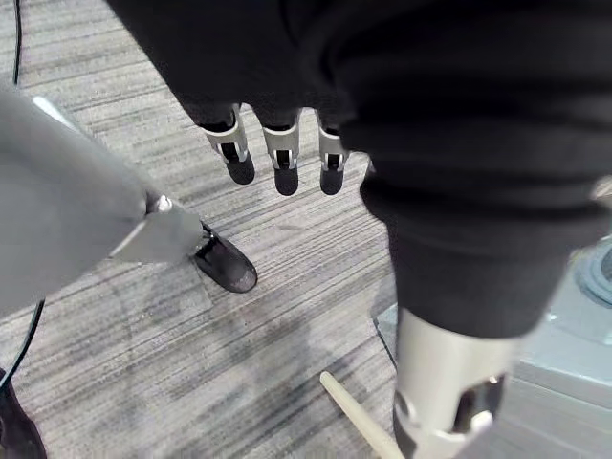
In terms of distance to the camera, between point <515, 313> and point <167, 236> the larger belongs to point <167, 236>.
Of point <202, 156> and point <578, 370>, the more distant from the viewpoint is point <202, 156>.
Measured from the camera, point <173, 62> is 6.8 cm away.
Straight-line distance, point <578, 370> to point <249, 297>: 47.6 cm.
